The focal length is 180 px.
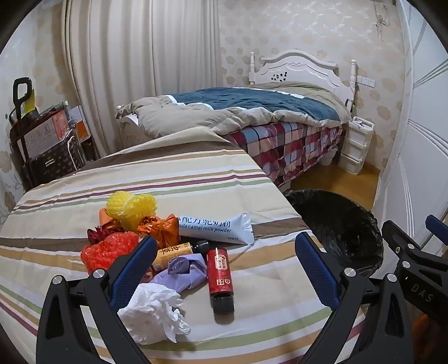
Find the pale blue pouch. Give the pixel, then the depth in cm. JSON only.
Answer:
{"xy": [220, 228], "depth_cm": 19.6}

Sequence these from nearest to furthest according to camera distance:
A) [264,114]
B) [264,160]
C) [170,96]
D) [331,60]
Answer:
[264,114]
[264,160]
[170,96]
[331,60]

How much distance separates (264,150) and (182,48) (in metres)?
2.000

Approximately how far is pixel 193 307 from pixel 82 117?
191.1cm

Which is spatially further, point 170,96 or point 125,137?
point 125,137

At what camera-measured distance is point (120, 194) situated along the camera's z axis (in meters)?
0.213

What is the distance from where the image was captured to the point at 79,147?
111.9 centimetres

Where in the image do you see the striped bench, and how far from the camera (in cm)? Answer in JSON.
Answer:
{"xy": [195, 178], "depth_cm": 33.0}

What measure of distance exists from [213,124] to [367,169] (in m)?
2.082

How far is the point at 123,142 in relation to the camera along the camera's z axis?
1643mm

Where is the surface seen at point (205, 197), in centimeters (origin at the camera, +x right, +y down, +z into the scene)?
(-3.1, 2.5, 28.4)

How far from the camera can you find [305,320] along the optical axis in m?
0.118

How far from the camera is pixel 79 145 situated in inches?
45.29

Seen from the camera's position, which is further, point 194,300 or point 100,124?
point 100,124

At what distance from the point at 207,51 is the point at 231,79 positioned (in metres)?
0.655

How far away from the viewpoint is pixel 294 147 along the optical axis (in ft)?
2.912

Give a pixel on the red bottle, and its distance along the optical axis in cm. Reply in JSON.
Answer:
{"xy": [220, 271], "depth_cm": 15.5}

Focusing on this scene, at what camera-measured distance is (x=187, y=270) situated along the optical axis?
0.159m

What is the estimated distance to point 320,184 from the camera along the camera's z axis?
4.540 feet

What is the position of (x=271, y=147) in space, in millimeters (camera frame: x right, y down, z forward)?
(206, -150, 735)
